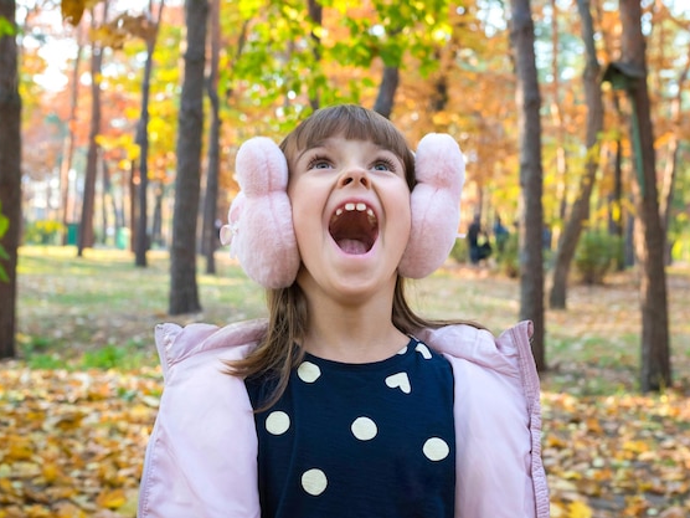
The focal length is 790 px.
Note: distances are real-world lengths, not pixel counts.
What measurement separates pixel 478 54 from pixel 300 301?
2176 centimetres

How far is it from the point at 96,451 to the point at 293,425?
10.8ft

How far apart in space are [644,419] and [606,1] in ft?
57.6

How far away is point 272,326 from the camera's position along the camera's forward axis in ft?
6.43

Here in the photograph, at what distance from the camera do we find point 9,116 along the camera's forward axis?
25.4ft

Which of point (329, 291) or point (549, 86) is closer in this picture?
point (329, 291)

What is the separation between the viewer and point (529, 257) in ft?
26.7

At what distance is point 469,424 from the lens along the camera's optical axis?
5.95ft

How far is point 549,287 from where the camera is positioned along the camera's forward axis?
1407 cm

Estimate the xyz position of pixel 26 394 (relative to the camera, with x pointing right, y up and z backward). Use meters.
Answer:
(-2.46, -1.05, -6.12)

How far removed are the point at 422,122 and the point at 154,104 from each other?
8117mm

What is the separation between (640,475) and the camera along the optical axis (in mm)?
4769

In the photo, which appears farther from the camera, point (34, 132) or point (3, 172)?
point (34, 132)

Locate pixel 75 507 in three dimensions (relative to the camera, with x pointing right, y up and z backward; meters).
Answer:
(-1.23, -1.13, -3.60)

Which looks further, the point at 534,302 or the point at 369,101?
the point at 369,101

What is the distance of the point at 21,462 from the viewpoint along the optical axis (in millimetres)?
4184

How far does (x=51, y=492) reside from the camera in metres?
3.83

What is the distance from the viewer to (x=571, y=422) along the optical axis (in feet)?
19.9

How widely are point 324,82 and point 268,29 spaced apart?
4.05ft

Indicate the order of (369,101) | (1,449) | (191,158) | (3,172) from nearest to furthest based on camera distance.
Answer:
(1,449), (3,172), (191,158), (369,101)

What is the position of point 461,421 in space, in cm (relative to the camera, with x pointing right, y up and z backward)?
(27, -38, -184)

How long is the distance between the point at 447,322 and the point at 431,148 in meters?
0.52

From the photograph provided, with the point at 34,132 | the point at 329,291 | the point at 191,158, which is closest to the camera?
the point at 329,291
